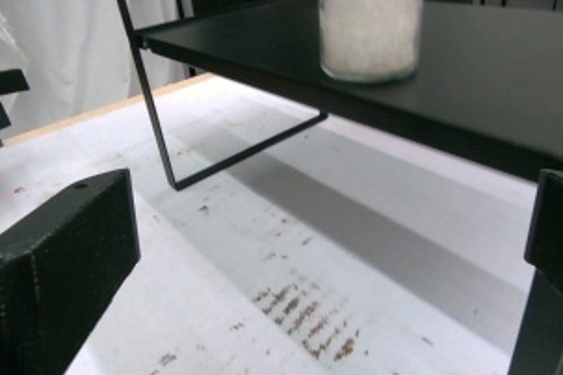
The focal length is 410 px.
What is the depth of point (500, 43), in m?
0.22
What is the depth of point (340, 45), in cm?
17.9
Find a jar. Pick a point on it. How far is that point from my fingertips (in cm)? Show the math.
Where the fingertips would meet: pixel (325, 182), depth ≈ 11.2 cm
Jar: pixel (370, 8), depth ≈ 16.6 cm
Ahead = object depth − fingertip depth = 16.6 − 11.2 = 5.4 cm
Right of the fingertips ≈ 2.3 cm
Down from the fingertips ≈ -6.9 cm
Total distance = √(ahead² + right² + down²) = √(5.4² + 2.3² + (-6.9)²) = 9.1 cm
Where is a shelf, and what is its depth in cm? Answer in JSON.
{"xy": [495, 77], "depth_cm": 17.8}
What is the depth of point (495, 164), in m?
0.13
